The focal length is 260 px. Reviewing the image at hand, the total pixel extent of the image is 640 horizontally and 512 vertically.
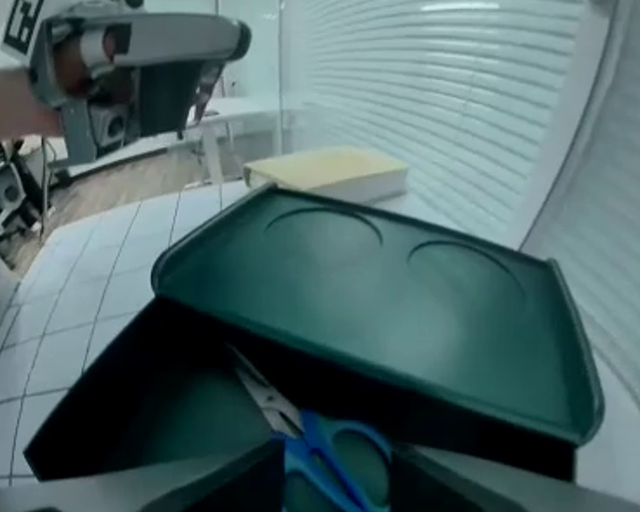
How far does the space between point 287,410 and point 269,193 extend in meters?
0.17

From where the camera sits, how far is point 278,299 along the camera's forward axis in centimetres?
13.5

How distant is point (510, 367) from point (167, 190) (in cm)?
254.2

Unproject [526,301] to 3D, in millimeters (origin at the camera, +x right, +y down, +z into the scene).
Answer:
(133, 24, 139)

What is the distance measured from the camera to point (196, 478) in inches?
2.10

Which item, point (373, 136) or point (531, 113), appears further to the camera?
point (373, 136)

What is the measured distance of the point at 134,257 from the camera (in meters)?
0.28

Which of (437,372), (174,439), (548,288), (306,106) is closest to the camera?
(437,372)

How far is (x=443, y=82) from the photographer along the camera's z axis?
37.4cm

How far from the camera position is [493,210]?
1.134ft

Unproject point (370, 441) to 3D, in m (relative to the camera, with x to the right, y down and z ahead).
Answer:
(0.030, 0.109, 0.128)

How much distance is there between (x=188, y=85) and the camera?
0.17 m

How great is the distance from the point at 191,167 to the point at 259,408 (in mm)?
2903

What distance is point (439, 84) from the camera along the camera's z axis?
1.252ft

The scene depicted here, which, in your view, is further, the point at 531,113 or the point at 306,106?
the point at 306,106

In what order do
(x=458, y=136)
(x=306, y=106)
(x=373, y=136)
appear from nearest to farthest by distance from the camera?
(x=458, y=136), (x=373, y=136), (x=306, y=106)

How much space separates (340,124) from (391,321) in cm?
69.4

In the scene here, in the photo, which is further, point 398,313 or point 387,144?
point 387,144

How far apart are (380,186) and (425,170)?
0.13 meters

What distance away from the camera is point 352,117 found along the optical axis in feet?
2.08

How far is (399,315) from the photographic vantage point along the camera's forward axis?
12.9 centimetres

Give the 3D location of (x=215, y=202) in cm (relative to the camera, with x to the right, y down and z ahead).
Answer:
(-15.6, -8.4, 38.9)

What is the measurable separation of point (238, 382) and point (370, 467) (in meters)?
0.10
